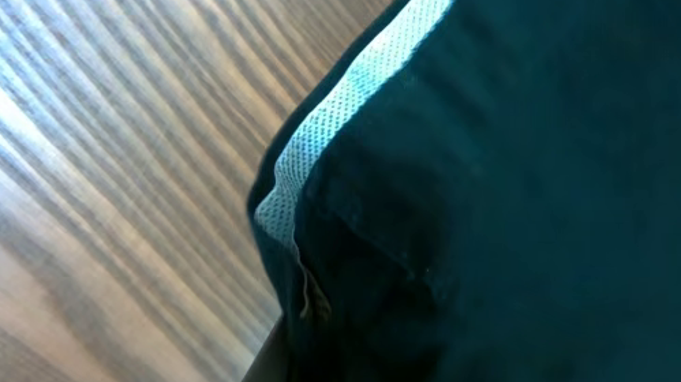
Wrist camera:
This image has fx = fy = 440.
Measured point to point, the spot at pixel (x=58, y=262) and the dark cloth seen at (x=524, y=173) are 17.2 centimeters apart.
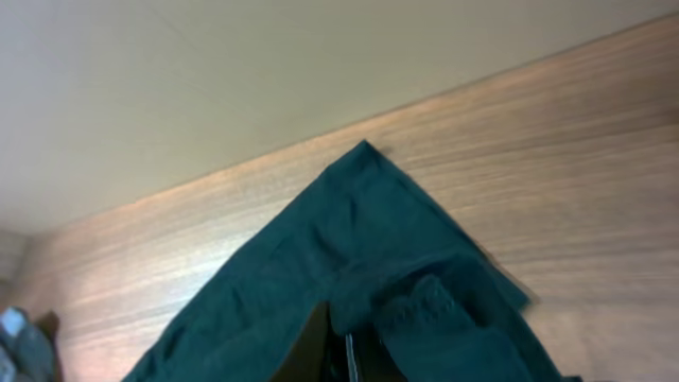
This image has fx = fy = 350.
Measured point to point, the cloth seen at (x=350, y=233) and the spot at pixel (x=338, y=103) are 17.6 centimeters apart.
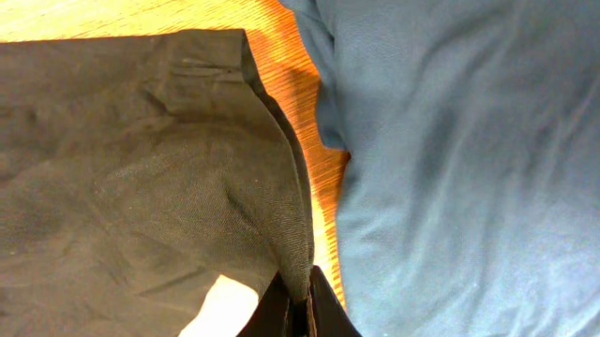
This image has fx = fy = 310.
Measured point to point, the spot at pixel (x=69, y=210) and the black garment seen at (x=141, y=187) are 5.6 centimeters apart.
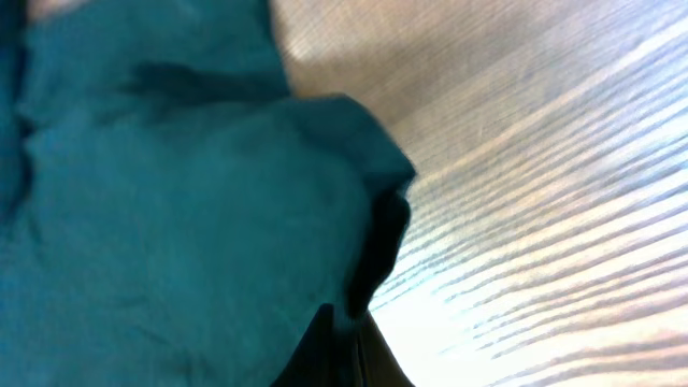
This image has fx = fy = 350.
Measured point to point, the cloth seen at (x=184, y=204) and the spot at pixel (x=273, y=96) are 9.0 centimeters apart.
